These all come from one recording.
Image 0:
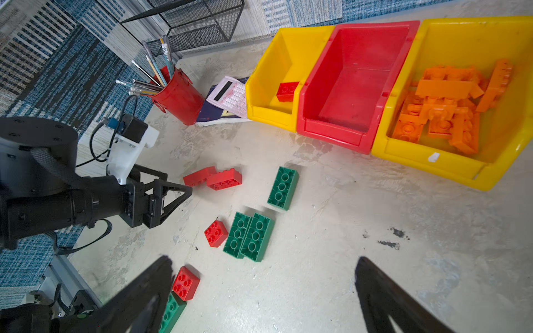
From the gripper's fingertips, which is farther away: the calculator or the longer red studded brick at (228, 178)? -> calculator
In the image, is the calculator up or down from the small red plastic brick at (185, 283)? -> up
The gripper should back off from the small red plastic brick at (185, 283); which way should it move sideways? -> right
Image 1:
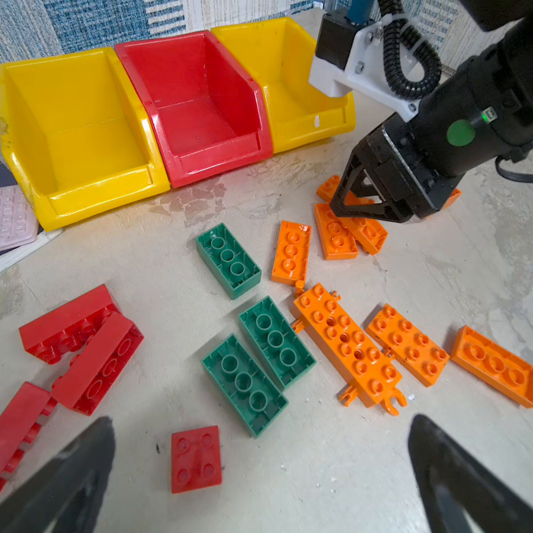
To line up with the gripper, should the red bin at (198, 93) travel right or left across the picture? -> right
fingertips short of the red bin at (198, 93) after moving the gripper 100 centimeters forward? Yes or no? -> No
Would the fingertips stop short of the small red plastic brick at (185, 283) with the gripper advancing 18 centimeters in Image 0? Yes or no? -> No
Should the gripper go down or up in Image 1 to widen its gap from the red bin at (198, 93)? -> down
